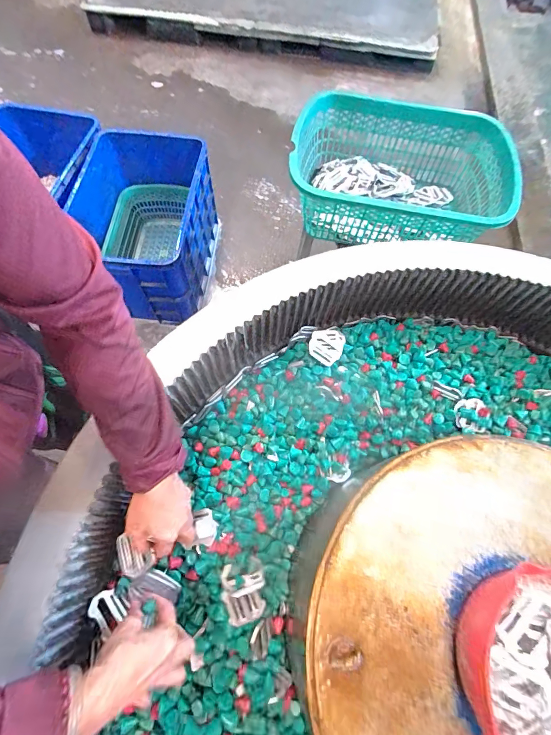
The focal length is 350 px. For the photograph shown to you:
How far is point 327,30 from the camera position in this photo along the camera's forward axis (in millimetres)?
2003

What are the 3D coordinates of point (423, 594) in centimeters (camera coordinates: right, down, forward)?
(15.5, 23.7, 36.6)

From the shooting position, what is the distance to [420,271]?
550 millimetres

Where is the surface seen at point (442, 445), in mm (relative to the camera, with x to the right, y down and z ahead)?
(205, 95, 427)

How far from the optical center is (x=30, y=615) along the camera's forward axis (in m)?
0.352

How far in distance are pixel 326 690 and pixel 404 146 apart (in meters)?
1.007

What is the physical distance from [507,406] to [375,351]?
239 mm

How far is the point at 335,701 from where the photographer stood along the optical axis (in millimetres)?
330

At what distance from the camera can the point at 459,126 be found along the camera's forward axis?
765 millimetres

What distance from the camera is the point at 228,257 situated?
158.9 centimetres

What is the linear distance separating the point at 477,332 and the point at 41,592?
74.2 centimetres

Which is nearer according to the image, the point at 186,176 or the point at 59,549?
the point at 59,549

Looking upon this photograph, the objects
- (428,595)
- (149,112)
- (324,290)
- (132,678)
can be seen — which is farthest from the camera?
(149,112)

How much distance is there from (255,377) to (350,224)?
0.409 metres

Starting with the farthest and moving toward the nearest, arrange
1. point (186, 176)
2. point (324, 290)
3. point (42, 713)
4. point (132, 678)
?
point (186, 176) → point (324, 290) → point (132, 678) → point (42, 713)

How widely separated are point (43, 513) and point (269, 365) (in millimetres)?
382

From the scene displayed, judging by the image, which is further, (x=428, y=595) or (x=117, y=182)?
(x=117, y=182)

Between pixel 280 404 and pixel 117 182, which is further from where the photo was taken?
pixel 117 182

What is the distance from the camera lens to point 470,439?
1.426ft

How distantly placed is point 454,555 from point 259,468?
0.279 metres

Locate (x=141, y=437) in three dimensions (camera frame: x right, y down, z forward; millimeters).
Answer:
(-139, 73, 364)

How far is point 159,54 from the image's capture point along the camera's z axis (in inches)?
81.60

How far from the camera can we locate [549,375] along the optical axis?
2.048 ft
